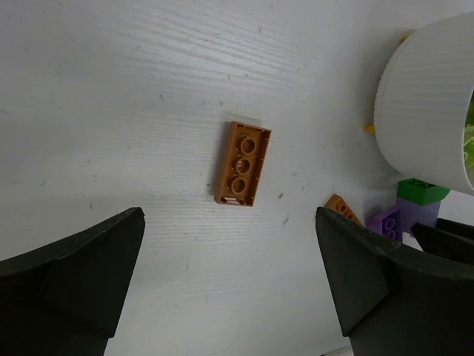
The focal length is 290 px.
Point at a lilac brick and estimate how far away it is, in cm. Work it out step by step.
Location: (413, 213)
Opposite edges: (401, 215), (437, 218)
Size in the image = sqrt((437 - 401)^2 + (218 - 215)^2) = 36 px
Physical size: about 4.1 cm
Distance from the camera = focal length * physical size / size in the image = 290 * 4.1 / 36 = 33.0 cm
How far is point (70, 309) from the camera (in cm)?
8.8
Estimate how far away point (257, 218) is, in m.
0.258
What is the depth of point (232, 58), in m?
0.210
